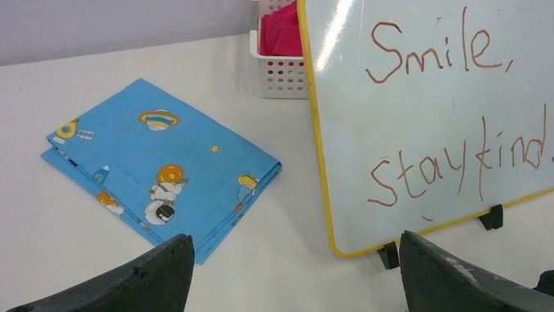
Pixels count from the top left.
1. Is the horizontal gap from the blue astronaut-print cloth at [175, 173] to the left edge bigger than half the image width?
no
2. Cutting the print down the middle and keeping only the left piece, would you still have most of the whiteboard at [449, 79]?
no
